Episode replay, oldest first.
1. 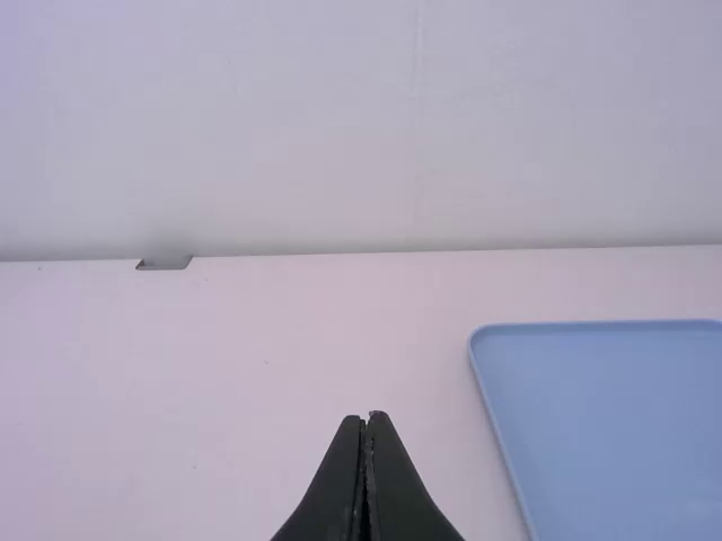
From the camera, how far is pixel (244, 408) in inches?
14.1 inches

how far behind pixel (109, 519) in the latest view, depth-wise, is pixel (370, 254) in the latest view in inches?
11.9 inches

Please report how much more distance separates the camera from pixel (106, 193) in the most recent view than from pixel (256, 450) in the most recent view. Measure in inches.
9.2 inches

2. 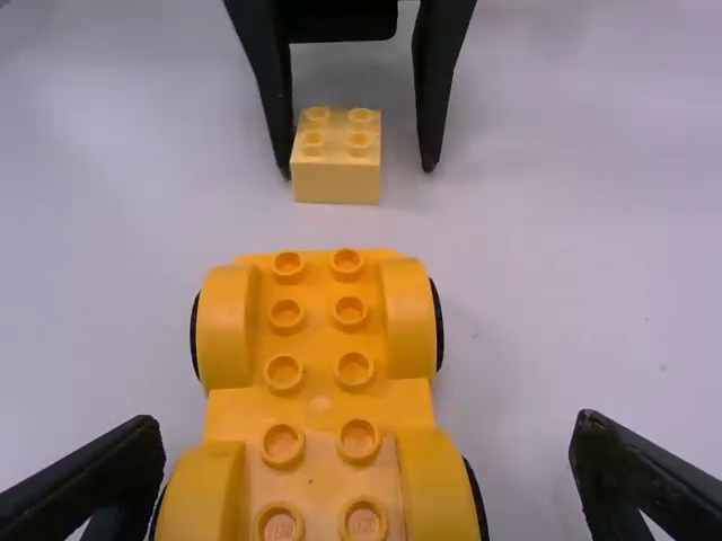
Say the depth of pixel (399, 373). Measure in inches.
4.1 inches

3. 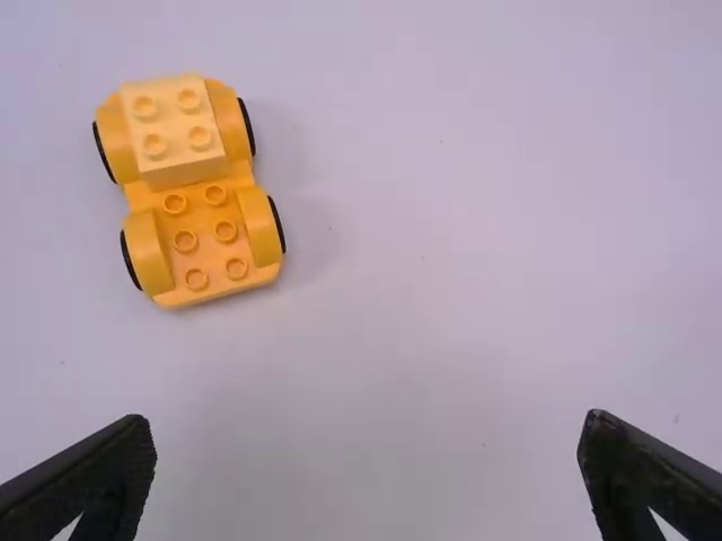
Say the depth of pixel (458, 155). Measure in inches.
9.3 inches

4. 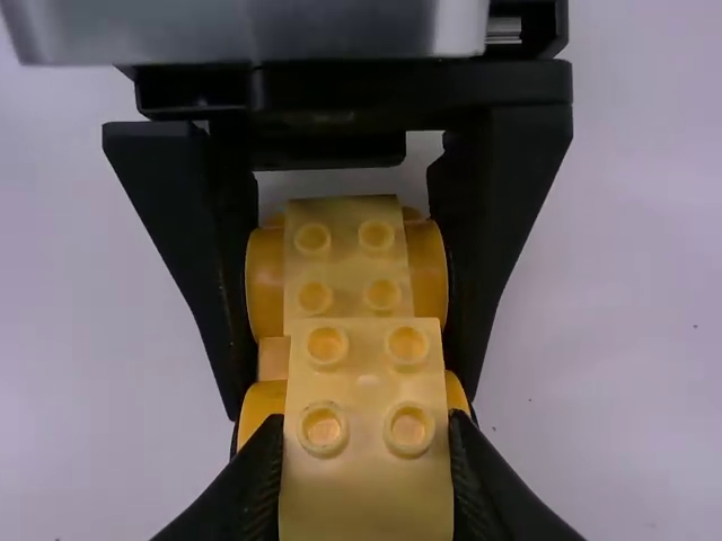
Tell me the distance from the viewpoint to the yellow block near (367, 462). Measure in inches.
3.2 inches

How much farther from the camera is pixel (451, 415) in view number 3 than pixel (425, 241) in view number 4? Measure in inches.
3.7 inches

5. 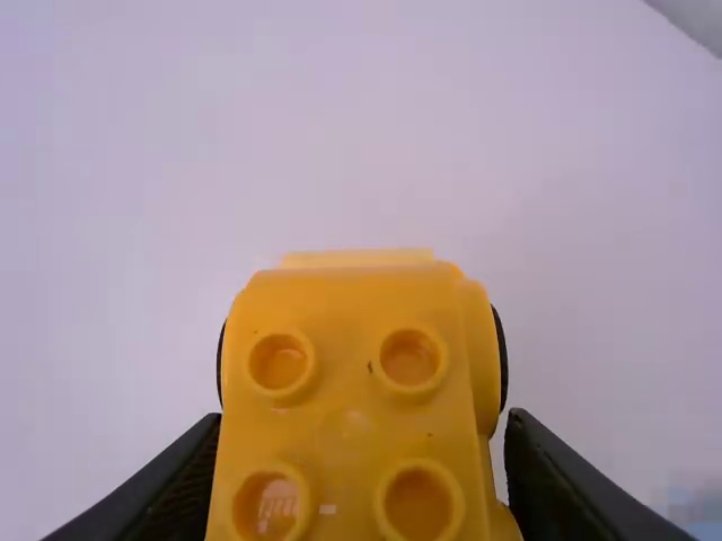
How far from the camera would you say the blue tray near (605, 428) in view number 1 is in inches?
13.1 inches

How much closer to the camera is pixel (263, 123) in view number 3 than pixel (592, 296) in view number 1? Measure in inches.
10.7 inches

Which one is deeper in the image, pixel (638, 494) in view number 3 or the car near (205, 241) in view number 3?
the car near (205, 241) in view number 3

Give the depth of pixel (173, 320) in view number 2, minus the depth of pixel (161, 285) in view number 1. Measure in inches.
-14.9 inches

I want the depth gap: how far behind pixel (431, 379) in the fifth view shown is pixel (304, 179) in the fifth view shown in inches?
6.1 inches

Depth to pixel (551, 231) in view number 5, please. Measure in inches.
8.7 inches

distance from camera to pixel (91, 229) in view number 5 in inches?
8.4 inches

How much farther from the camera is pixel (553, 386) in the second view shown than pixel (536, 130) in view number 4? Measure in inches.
1.3 inches

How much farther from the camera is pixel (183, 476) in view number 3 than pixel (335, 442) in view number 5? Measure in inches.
4.3 inches

